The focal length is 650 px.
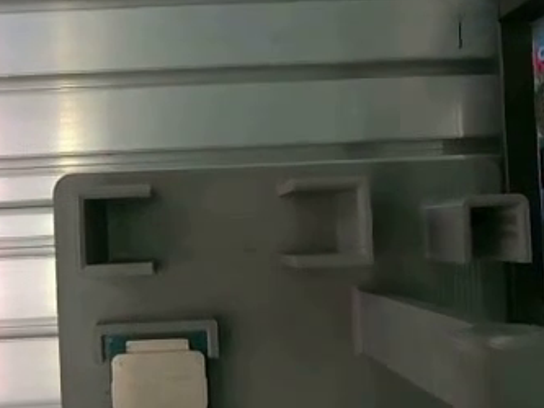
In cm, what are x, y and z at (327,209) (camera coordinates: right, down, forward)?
(2.6, 0.3, 31.5)

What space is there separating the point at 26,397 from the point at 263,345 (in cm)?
11.7

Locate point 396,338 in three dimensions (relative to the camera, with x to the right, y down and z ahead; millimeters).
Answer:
(49, 54, 263)

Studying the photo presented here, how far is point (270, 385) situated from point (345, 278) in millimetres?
63

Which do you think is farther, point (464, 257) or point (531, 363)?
point (464, 257)

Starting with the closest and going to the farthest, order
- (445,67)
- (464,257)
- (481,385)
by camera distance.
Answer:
(481,385) → (464,257) → (445,67)

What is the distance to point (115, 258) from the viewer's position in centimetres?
30.0

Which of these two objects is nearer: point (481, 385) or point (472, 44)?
point (481, 385)

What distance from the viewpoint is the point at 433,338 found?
0.215 meters

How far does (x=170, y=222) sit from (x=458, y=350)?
15.6 cm

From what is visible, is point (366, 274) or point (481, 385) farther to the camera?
point (366, 274)

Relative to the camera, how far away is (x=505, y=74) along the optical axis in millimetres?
320

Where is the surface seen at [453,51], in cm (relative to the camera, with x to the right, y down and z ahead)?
(8.9, -7.6, 33.4)

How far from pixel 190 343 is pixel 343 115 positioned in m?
0.133

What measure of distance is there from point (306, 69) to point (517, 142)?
0.105 metres

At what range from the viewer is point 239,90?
1.042 feet

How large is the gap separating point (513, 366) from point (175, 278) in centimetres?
16.6

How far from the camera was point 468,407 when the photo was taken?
0.185m

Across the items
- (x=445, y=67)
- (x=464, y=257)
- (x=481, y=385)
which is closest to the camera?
(x=481, y=385)

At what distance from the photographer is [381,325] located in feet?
0.919

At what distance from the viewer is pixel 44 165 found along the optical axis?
303 mm

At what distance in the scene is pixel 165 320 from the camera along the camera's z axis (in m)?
0.302

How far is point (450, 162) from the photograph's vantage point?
1.067ft
